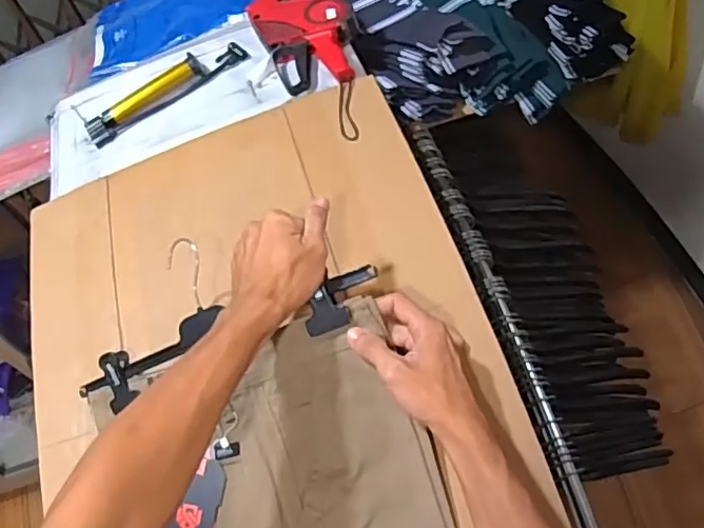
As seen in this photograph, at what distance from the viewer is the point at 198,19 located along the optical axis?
1013 millimetres

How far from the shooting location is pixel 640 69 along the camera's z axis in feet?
4.31

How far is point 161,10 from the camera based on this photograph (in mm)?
1075

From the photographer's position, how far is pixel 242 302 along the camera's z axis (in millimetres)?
521

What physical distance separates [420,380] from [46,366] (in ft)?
1.47

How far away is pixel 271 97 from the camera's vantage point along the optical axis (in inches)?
34.01

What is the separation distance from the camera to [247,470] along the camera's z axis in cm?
57.0

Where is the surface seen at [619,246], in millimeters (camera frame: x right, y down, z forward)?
(724, -65, 1658)

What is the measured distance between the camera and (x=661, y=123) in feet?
4.68

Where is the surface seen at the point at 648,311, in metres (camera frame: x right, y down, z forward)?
(0.793, 0.105, 1.599)

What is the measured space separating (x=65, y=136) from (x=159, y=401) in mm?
641

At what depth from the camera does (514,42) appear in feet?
3.02

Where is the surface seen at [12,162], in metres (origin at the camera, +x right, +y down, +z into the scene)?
(-0.559, -0.187, 0.969)

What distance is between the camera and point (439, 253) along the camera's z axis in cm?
66.6
